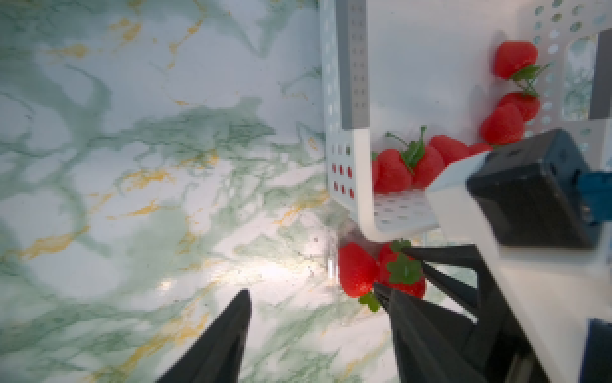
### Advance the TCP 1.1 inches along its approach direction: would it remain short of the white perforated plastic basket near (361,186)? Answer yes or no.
yes

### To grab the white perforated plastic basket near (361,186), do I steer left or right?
Confirmed: right.

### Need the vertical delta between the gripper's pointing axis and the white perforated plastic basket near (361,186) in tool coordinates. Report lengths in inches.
A correction of 1.2 inches up.

